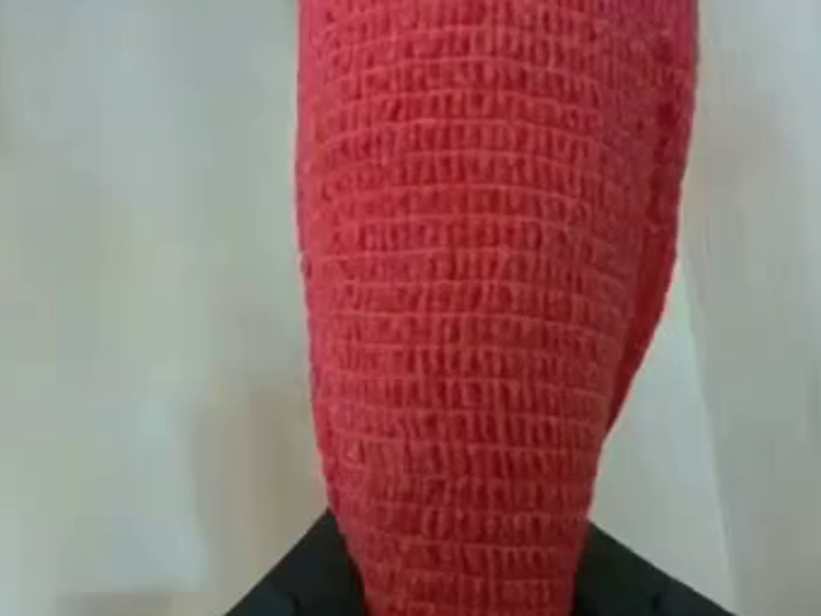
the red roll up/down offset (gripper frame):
0.059 metres up
